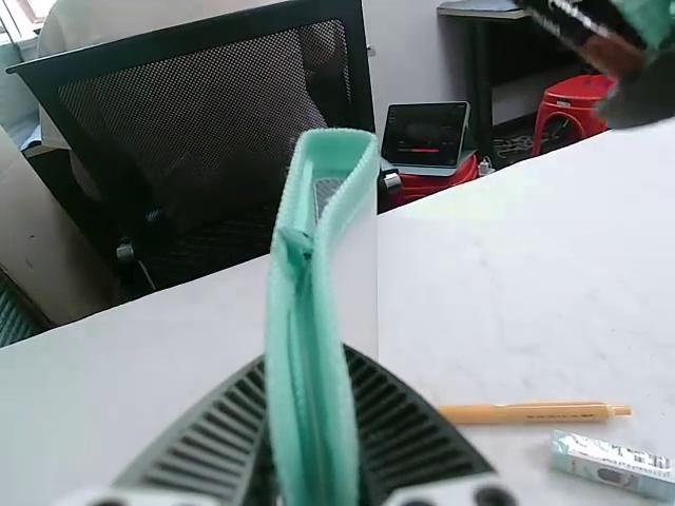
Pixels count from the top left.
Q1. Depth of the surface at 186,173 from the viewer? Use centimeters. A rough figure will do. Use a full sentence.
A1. Looking through the camera, the surface at 186,173 is about 75 centimeters away.

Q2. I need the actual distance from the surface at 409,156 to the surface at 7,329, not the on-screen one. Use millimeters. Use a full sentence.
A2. The 3D distance between the surface at 409,156 and the surface at 7,329 comes to 976 millimeters.

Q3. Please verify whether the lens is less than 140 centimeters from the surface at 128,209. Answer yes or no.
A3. yes

